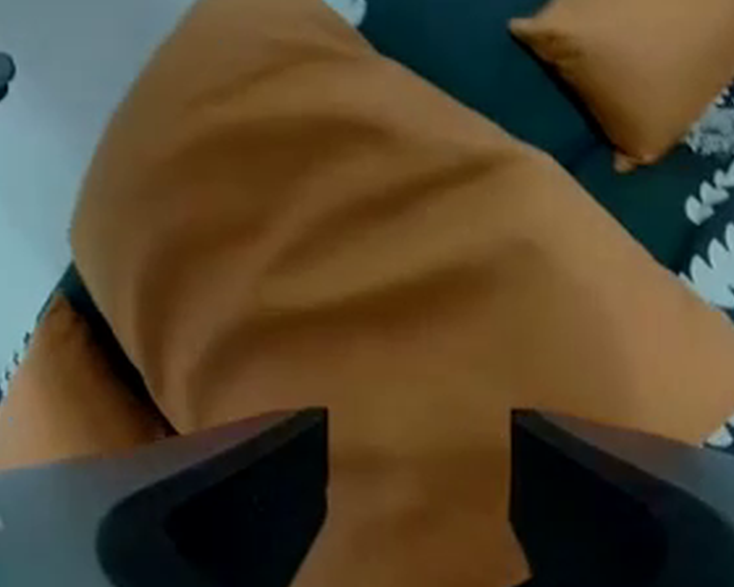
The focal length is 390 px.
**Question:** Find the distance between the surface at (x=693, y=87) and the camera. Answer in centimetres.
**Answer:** 24.2 centimetres.

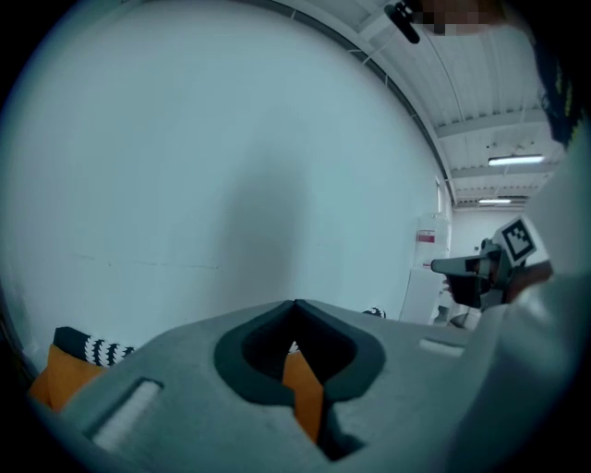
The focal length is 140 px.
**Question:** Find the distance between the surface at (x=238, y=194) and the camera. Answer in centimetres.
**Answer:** 36.4 centimetres.

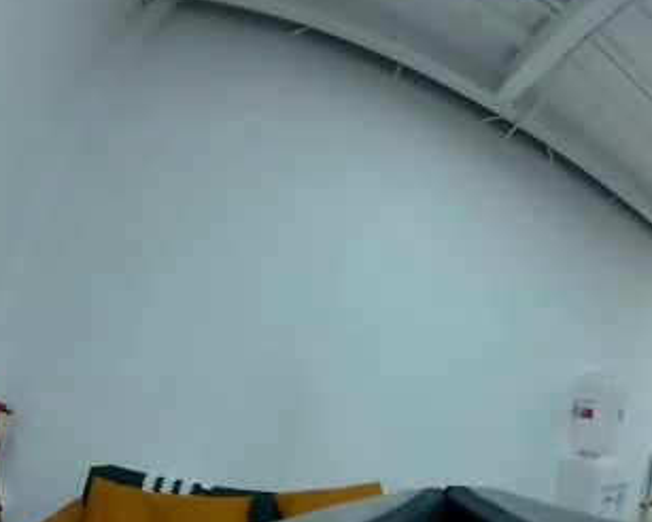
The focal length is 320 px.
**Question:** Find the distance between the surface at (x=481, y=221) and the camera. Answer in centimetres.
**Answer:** 150.9 centimetres.

